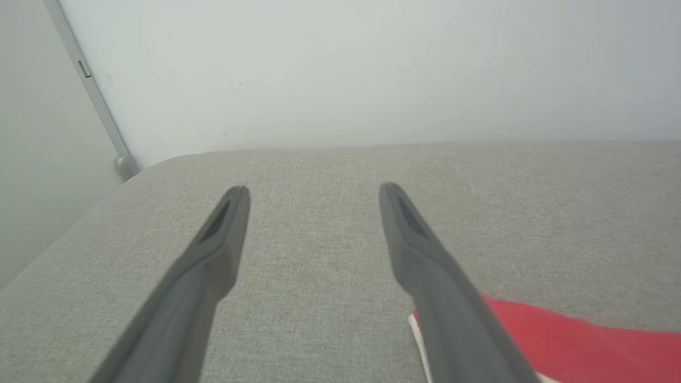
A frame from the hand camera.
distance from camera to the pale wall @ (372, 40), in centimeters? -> It's 56cm away.
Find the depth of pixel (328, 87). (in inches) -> 25in, roughly.
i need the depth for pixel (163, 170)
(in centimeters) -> It's 47cm away.
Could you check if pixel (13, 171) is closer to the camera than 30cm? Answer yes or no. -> no
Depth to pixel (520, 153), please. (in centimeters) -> I'd say 39cm.
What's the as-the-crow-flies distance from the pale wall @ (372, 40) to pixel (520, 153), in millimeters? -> Looks like 318mm.
